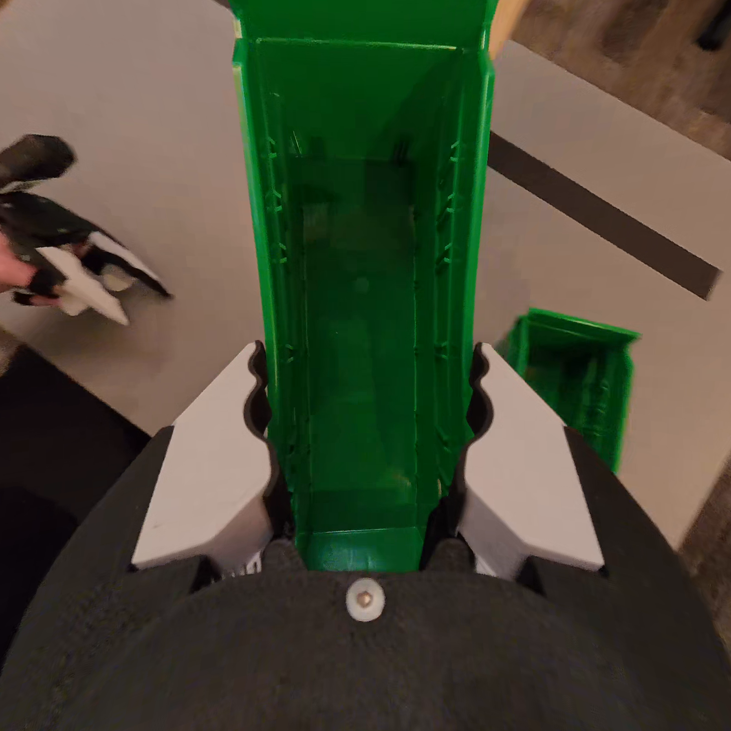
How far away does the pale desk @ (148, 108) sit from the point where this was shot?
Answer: Roughly 49.8 cm from the viewpoint.
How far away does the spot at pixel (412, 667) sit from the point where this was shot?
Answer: Roughly 4.2 cm from the viewpoint.
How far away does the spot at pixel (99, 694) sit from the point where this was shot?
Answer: Roughly 4.0 cm from the viewpoint.
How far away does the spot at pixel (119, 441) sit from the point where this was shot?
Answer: Roughly 46.0 cm from the viewpoint.
